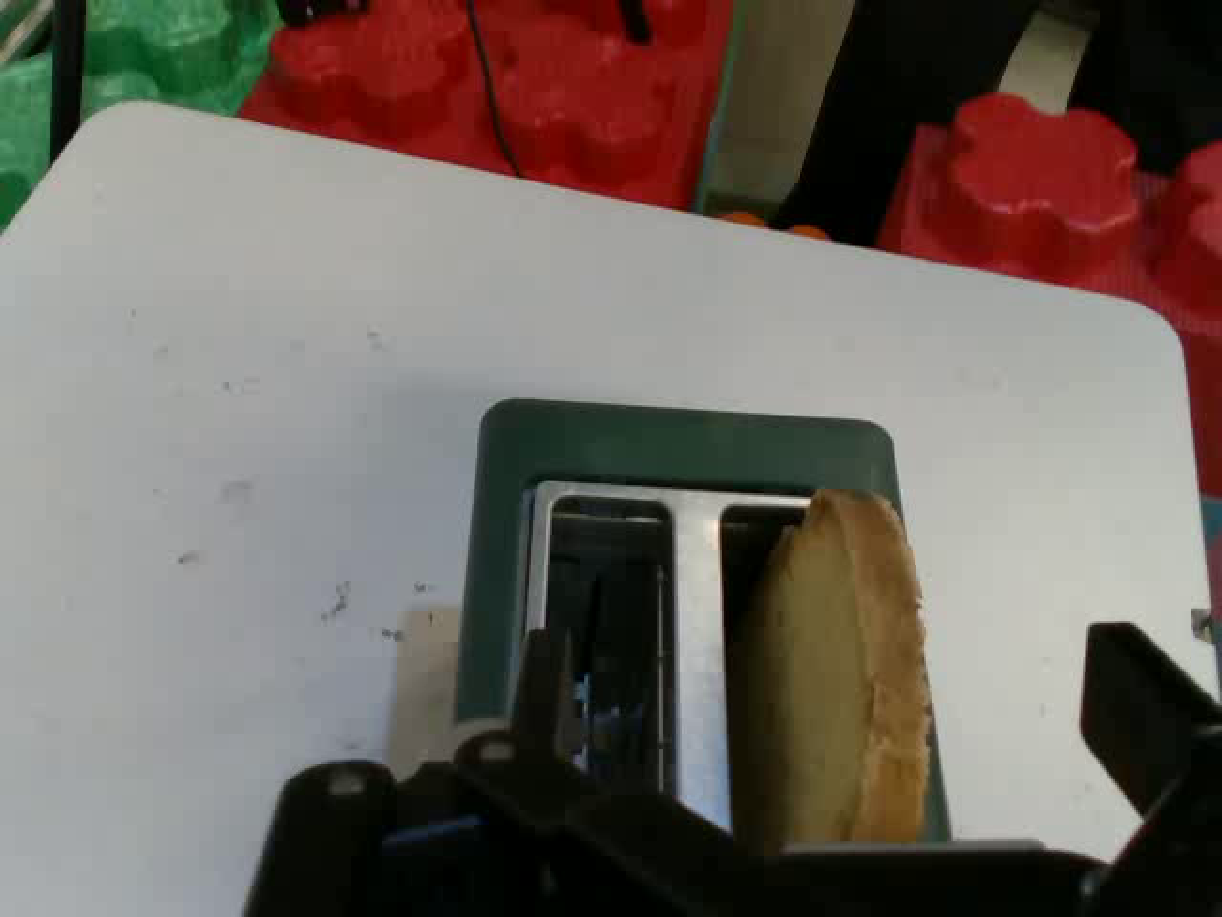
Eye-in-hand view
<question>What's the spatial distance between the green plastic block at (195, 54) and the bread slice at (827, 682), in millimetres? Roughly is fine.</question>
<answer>701 mm</answer>
